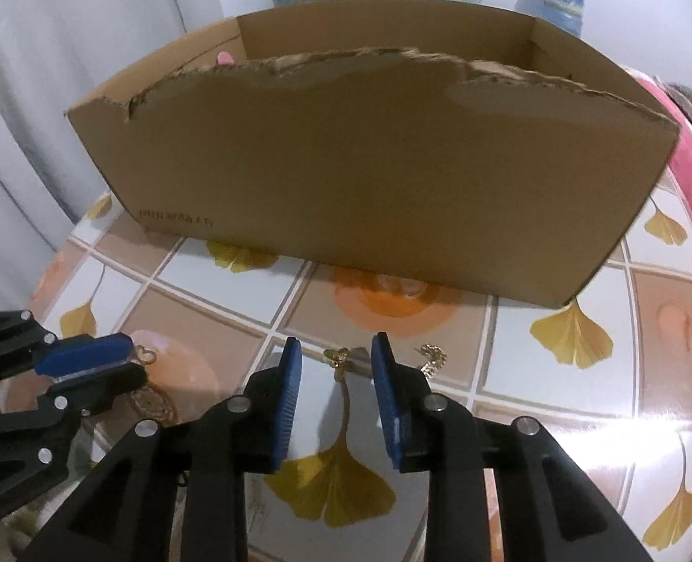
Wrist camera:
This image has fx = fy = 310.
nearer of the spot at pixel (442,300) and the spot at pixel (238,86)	spot at pixel (238,86)
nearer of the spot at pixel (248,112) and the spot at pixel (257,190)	spot at pixel (248,112)
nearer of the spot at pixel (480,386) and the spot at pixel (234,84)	spot at pixel (234,84)
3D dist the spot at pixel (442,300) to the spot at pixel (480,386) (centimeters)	4.6
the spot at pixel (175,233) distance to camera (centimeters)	19.0
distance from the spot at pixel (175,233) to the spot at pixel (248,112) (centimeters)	13.1
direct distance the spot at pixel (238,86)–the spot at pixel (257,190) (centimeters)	5.1
